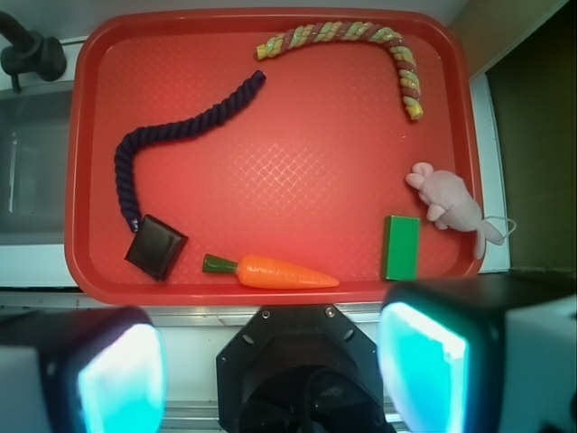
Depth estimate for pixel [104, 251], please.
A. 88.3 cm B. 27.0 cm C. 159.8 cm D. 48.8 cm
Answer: B
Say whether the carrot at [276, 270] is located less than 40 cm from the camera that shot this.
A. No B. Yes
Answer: B
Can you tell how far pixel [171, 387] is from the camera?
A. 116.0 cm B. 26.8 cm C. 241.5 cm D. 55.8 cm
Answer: B
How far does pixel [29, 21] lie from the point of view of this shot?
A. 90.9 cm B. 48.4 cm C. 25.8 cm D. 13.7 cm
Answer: C
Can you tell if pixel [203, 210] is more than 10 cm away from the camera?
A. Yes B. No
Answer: A
